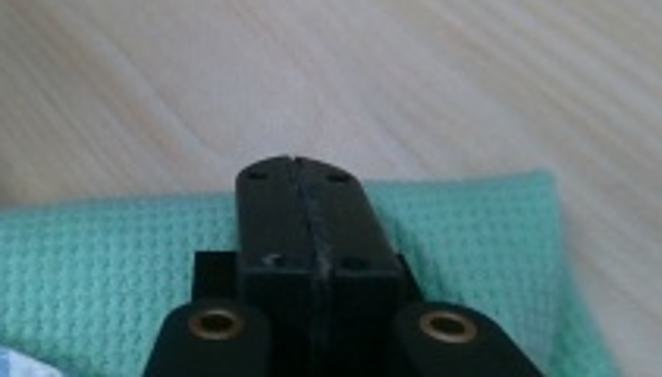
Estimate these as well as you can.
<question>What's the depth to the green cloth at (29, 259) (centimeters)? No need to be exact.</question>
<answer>10 cm or so.</answer>
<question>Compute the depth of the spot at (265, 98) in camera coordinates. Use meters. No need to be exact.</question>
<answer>About 0.15 m.</answer>
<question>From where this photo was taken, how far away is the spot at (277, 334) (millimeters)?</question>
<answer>75 mm, roughly.</answer>
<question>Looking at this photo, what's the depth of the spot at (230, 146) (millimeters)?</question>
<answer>The spot at (230, 146) sits about 142 mm away.</answer>
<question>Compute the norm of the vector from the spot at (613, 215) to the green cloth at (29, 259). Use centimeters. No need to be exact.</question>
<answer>Somewhere around 11 cm.</answer>
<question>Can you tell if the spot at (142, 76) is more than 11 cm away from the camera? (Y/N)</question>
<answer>Y</answer>
